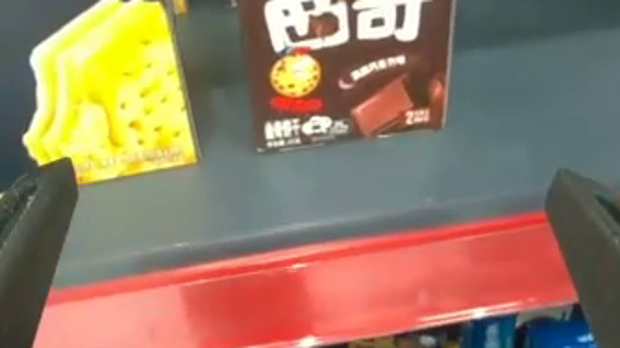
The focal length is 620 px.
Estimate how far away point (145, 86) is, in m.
0.265
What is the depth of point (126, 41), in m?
0.252
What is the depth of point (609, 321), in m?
0.102
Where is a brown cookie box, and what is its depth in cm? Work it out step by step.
Position in the image: (347, 0)
Opposite edges: (239, 15), (454, 15)
Apparent size = 454 - 239 = 215 px
Physical size ~ 9.2 cm
Depth = focal length * physical size / apparent size = 620 * 9.2 / 215 = 26.5 cm
